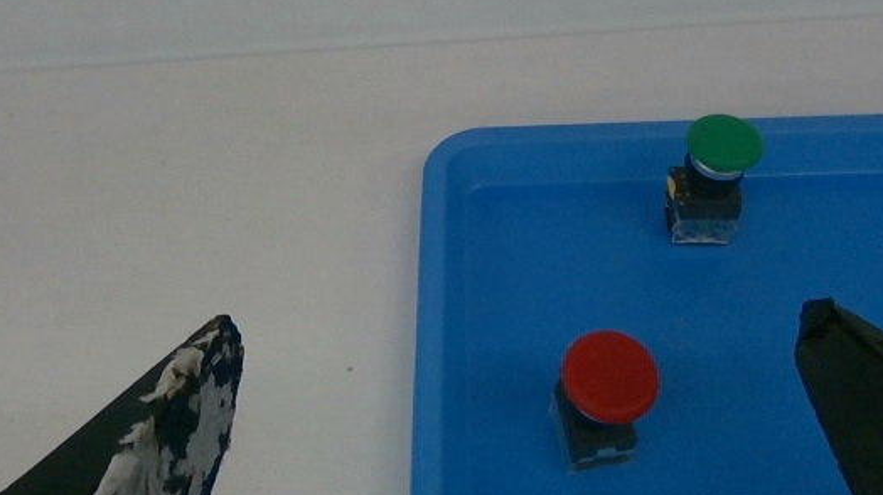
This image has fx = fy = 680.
Relative to the end effector, the red button at [607, 384] falls on the right.
The forward distance from the fingertips along the tool axis to the red button at [607, 384] is 4.4 inches.
